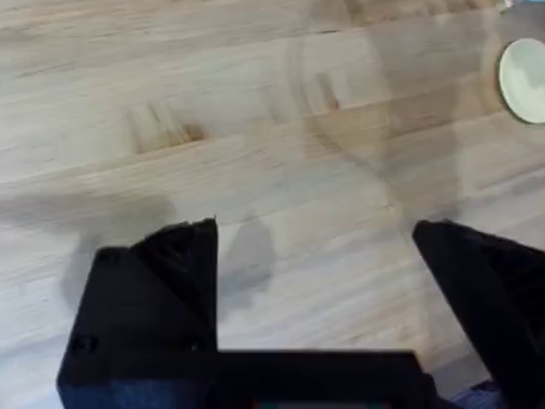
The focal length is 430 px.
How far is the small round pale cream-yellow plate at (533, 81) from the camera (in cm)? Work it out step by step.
Actual span ~ 11.4 cm
Opposite edges: (531, 38), (531, 122)
Span in pixels = 122 - 38 = 84 px
Distance = focal length * actual span / span in pixels = 430 * 11.4 / 84 = 58.4 cm
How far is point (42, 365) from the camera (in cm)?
38.5
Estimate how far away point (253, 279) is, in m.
0.449
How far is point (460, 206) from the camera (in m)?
0.536
